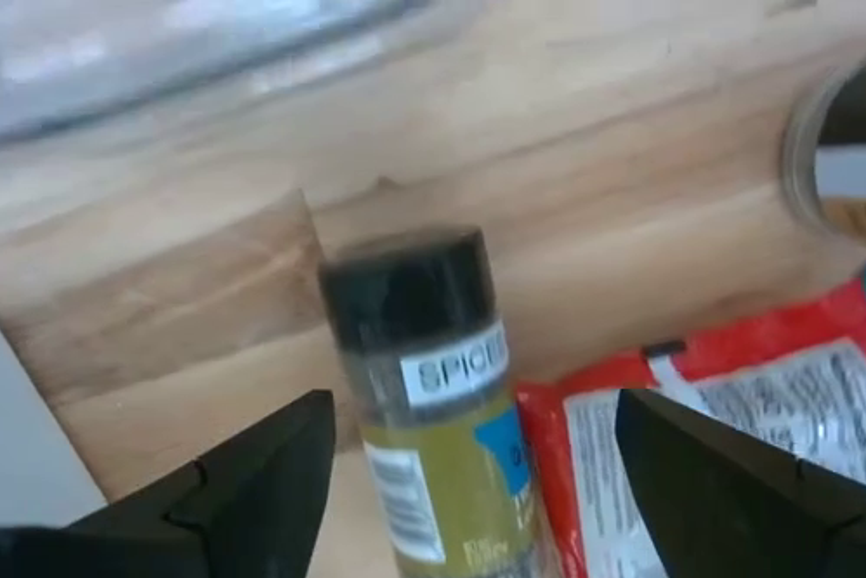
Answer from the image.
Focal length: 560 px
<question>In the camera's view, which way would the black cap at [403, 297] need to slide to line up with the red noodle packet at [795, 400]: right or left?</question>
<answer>right</answer>
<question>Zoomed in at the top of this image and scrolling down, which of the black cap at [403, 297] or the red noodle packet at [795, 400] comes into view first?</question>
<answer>the black cap</answer>
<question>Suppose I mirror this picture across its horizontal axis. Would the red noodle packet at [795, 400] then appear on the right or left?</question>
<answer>right</answer>
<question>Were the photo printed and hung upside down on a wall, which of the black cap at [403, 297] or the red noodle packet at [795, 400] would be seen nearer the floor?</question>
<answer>the black cap</answer>
